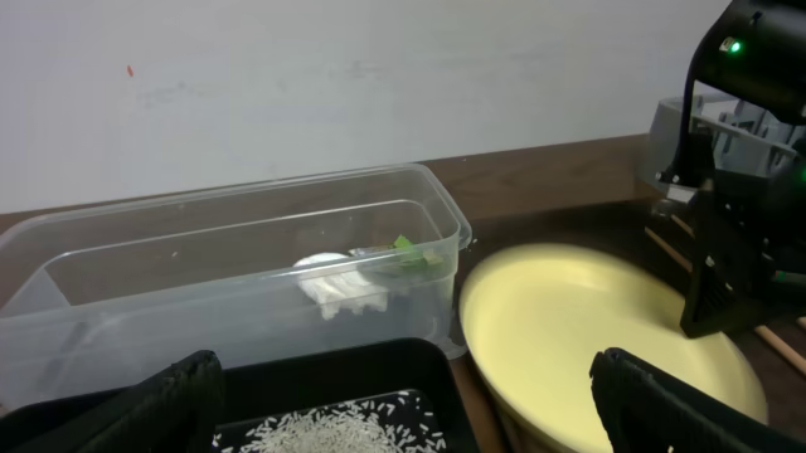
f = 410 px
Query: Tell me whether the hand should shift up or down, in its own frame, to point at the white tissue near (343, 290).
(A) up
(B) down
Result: B
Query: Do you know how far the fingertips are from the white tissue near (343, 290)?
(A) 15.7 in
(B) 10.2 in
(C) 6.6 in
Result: C
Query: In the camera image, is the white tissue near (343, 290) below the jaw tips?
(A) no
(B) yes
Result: A
